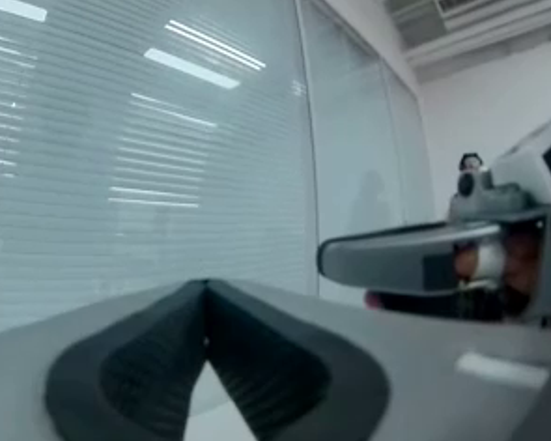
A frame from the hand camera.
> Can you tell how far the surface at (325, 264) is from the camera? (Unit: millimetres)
194 mm.
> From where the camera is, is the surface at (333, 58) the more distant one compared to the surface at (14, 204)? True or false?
True.
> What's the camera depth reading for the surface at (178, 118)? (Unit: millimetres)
637 mm.
